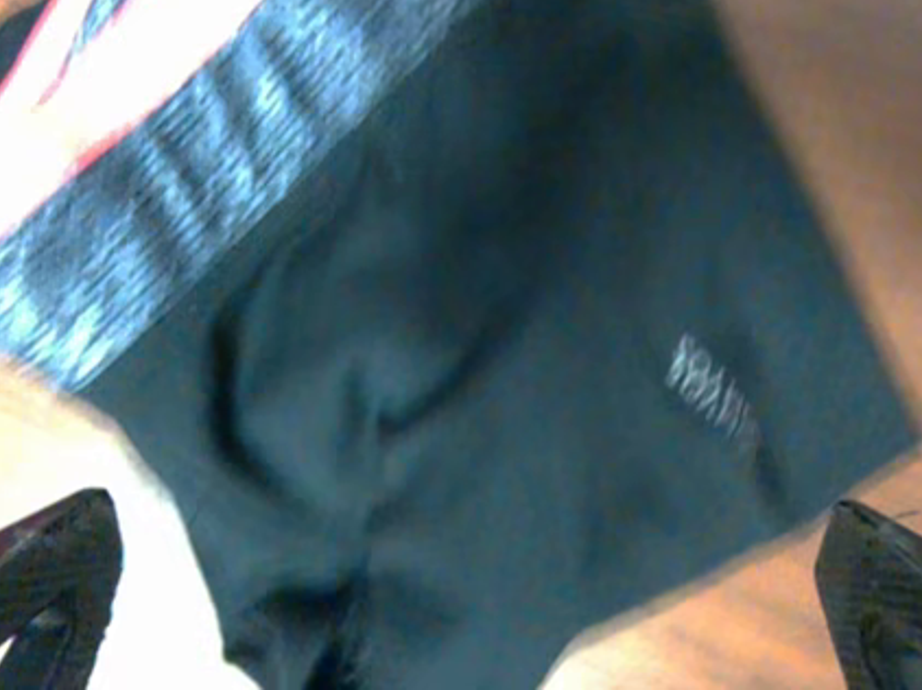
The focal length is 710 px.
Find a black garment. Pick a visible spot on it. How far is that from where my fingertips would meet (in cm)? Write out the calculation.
Where the fingertips would meet: pixel (468, 554), depth ≈ 9.5 cm
Black garment: pixel (440, 426), depth ≈ 21.7 cm
Ahead = object depth - fingertip depth = 21.7 - 9.5 = 12.2 cm
Right of the fingertips ≈ -0.9 cm
Down from the fingertips ≈ 0.6 cm
Distance = sqrt(ahead^2 + right^2 + down^2) = sqrt(12.2^2 + (-0.9)^2 + 0.6^2) = 12.2 cm
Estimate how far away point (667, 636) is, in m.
0.223
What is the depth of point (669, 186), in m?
0.216
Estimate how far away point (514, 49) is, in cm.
21.5
